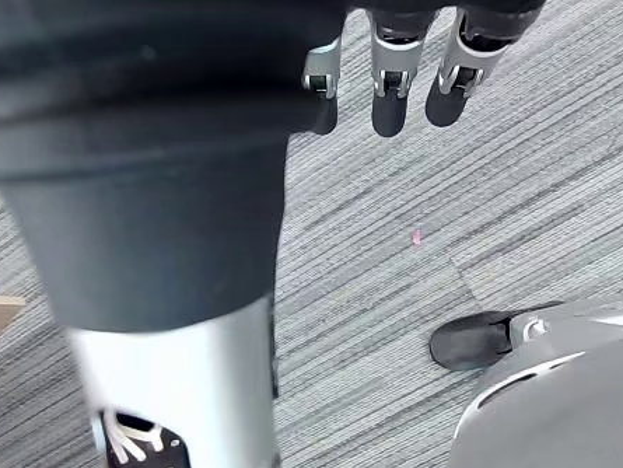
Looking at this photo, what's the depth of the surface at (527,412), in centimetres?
16.1 centimetres.
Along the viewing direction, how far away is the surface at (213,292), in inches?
2.2 inches.
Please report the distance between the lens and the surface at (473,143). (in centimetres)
59.9 centimetres.
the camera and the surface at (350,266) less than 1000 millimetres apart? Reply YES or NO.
YES.
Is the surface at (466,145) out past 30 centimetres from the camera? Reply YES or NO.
YES.
